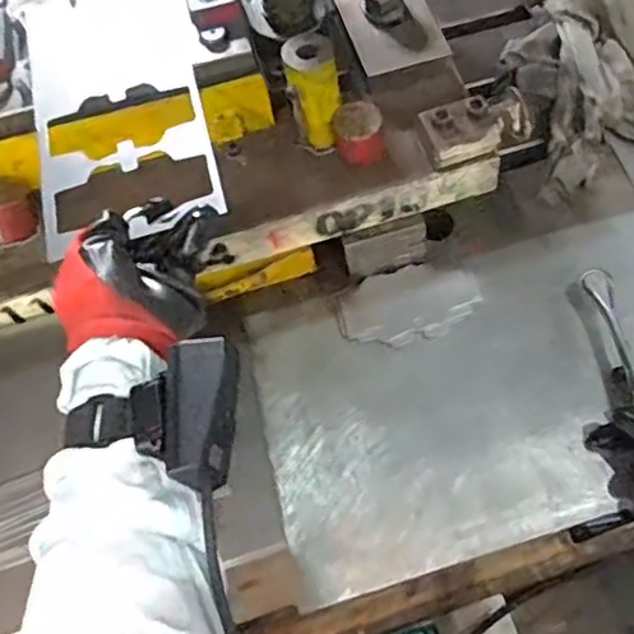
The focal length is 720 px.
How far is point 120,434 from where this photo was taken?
37.8 cm

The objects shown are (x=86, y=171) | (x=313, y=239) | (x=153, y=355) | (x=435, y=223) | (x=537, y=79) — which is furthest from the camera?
(x=537, y=79)

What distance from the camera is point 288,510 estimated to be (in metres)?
0.625

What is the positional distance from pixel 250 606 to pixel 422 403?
283 millimetres

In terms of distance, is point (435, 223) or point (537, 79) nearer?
point (435, 223)

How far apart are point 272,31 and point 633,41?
0.417 meters

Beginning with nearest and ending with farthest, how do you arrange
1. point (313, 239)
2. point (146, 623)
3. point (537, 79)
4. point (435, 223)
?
point (146, 623) → point (313, 239) → point (435, 223) → point (537, 79)

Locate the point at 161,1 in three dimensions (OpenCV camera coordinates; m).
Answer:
(-0.129, -0.261, 0.590)

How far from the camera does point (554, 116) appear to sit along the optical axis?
0.748 meters

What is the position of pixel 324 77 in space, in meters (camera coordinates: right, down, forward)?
(0.006, -0.186, 0.547)

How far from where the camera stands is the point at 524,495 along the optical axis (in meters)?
0.608

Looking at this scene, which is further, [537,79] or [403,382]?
[537,79]

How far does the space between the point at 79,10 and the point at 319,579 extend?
501 millimetres

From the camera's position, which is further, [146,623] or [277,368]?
[277,368]

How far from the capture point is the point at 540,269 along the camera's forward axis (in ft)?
2.253

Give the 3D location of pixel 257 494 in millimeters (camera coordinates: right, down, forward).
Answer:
(-49, 150, 656)

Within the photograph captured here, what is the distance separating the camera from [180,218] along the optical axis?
49.3 centimetres

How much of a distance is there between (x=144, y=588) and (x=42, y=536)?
2.51 inches

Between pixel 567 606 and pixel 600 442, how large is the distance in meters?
0.888

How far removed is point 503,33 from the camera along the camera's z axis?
0.832 metres

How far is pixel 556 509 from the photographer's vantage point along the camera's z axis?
1.970 ft

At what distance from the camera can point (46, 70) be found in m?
0.576

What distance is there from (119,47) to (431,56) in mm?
262
